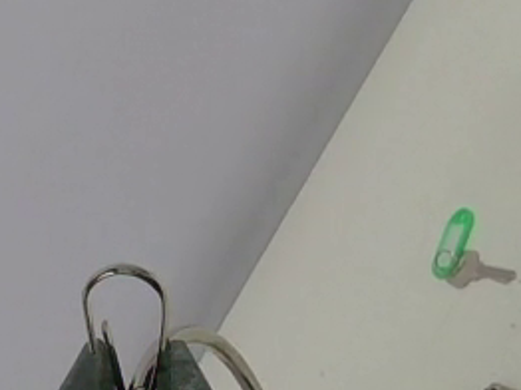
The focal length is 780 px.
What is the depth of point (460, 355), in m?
0.466
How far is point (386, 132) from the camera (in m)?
0.631
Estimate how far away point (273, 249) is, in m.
0.722
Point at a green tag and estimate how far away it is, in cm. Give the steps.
Pixel: (448, 259)
Opposite edges: (441, 276), (467, 208)
Apparent span = sqrt((467 - 441)^2 + (276 - 208)^2) = 73 px
Real span ≈ 4.9 cm
Distance = focal length * real span / apparent span = 780 * 4.9 / 73 = 52.4 cm
